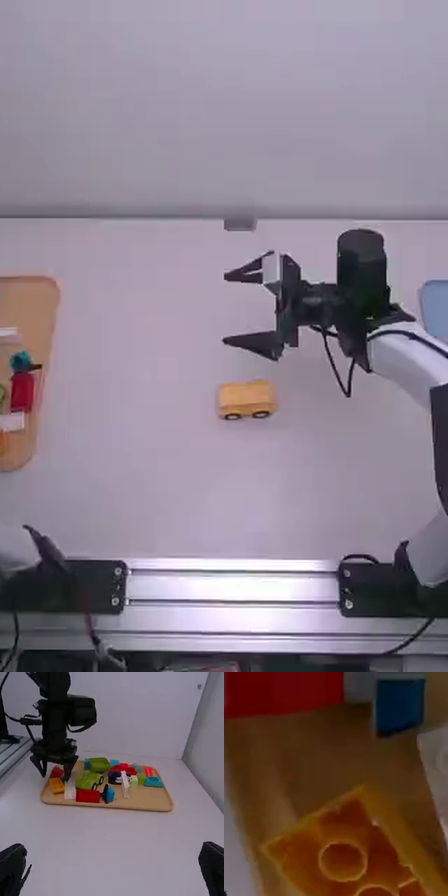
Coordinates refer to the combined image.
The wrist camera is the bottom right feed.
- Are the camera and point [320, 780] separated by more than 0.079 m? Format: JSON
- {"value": true}
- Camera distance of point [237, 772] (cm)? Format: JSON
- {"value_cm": 12.1}
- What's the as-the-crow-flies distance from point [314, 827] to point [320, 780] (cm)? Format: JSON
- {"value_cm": 2.1}
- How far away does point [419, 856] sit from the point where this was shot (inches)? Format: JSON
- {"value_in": 4.4}
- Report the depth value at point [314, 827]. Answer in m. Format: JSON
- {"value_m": 0.105}
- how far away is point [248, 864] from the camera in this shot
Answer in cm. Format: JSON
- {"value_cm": 13.2}
